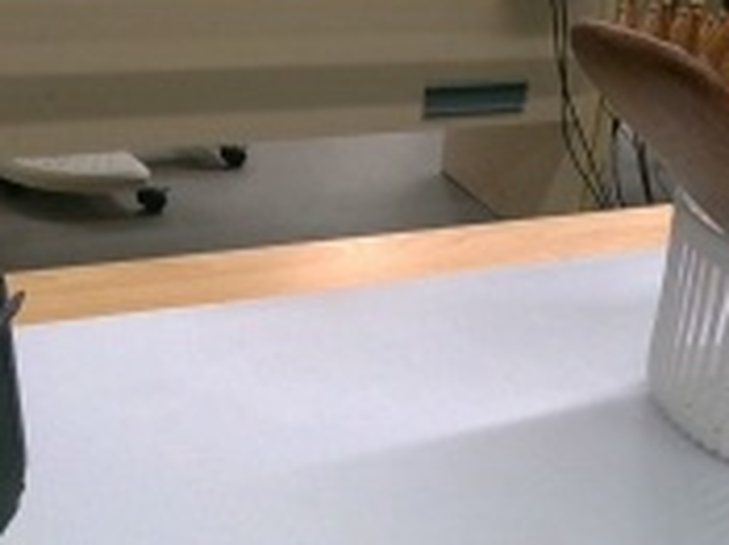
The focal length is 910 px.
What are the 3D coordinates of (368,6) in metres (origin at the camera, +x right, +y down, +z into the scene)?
(0.005, -0.446, 1.503)

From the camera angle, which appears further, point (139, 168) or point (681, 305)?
point (139, 168)

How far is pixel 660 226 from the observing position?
61.3 cm

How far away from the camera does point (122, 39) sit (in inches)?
54.55

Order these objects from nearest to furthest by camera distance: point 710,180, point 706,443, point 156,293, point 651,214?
point 710,180, point 706,443, point 156,293, point 651,214

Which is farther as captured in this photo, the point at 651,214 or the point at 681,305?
the point at 651,214

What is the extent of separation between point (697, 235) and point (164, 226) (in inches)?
65.91

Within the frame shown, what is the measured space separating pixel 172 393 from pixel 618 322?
22.3 centimetres

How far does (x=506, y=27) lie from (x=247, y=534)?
1434mm

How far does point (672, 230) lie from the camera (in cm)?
35.5

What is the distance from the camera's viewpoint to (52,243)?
1.81 m

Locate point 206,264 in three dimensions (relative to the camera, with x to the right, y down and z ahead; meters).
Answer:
(-0.093, -0.005, 0.525)

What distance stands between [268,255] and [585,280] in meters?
0.18

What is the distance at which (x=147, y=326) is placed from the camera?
0.42 m

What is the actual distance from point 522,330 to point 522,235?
157mm

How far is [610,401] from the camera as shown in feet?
1.29

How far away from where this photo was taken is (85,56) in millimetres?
1380

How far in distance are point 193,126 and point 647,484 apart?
4.157ft

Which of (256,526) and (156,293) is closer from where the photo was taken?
(256,526)

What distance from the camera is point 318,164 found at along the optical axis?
7.604 ft

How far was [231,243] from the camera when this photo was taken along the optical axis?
1.87 metres

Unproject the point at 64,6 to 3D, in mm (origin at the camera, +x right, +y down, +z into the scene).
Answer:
(-449, -398, 1329)

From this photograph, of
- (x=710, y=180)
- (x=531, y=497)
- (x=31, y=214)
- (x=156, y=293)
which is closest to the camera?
(x=710, y=180)
